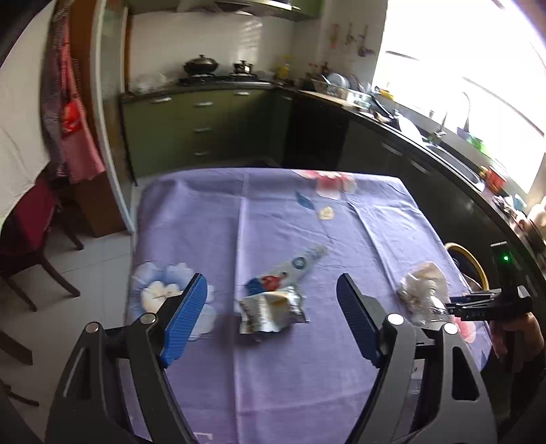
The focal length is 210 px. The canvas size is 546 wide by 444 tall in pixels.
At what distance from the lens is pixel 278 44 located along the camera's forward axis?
65.71 inches

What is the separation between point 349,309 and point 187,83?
6.334ft

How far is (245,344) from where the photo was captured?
0.214 meters

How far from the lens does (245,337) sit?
220 millimetres

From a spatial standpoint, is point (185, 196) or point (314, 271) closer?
point (314, 271)

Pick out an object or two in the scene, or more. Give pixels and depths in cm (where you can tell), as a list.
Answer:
- crumpled silver wrapper (270, 311): 22.4 cm
- purple flowered tabletop (273, 376): 18.9 cm
- flattened blue-and-white tube (290, 269): 27.5 cm
- yellow-rimmed bin (468, 259)

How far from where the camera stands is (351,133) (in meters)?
1.065

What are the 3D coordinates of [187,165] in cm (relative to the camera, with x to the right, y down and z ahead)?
(-73.1, -51.2, 168.7)

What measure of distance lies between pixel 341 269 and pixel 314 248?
0.195ft

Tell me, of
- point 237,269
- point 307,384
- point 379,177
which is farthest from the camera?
point 379,177

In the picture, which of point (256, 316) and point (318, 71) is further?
point (318, 71)

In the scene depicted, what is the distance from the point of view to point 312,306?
262 millimetres

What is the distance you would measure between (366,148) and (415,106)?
732 mm

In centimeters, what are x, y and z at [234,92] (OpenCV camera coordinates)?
(-29.5, -106.3, 144.2)

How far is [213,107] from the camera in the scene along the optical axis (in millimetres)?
1455

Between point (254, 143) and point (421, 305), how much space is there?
1.881 meters

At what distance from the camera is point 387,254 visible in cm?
34.6

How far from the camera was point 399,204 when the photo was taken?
1.550ft
